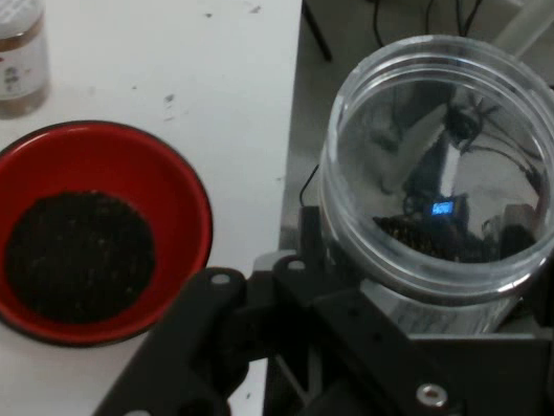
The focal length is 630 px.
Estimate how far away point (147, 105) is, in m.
0.527
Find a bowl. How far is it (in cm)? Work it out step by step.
Position in the image: (190, 197)
Opposite edges: (95, 122), (95, 344)
Apparent span = 344 - 122 = 222 px
Physical span: about 15.1 cm
Distance from the camera = focal length * physical span / apparent span = 630 * 15.1 / 222 = 42.9 cm
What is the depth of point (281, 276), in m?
0.141
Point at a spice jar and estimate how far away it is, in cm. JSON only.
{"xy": [10, 50], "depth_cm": 41.5}
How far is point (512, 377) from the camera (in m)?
0.108
